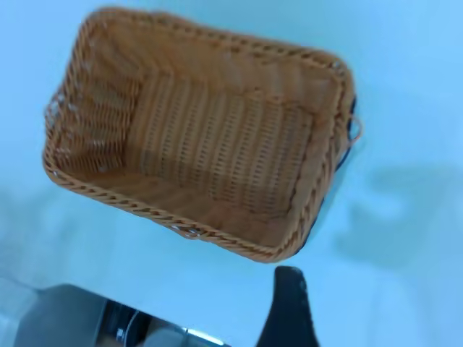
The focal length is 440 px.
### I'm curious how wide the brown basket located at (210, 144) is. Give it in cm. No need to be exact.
21 centimetres

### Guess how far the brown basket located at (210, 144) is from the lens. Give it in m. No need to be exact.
0.57 metres

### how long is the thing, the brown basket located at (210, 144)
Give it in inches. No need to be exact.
12 inches

